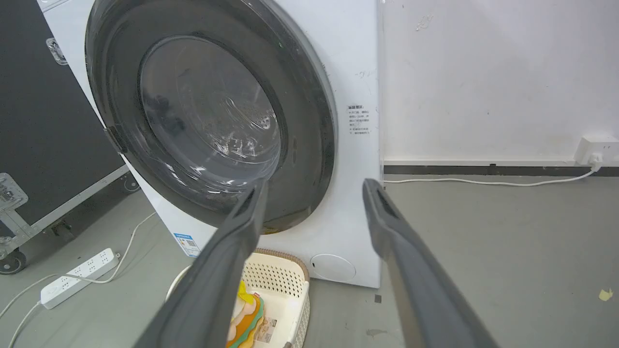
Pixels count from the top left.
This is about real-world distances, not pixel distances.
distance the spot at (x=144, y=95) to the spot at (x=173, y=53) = 5.0 in
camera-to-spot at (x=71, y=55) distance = 17.8 in
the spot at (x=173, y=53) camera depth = 16.0 in
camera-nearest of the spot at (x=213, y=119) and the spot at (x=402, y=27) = The spot at (x=213, y=119)
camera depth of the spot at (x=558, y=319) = 18.8 in
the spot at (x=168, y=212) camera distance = 25.8 in
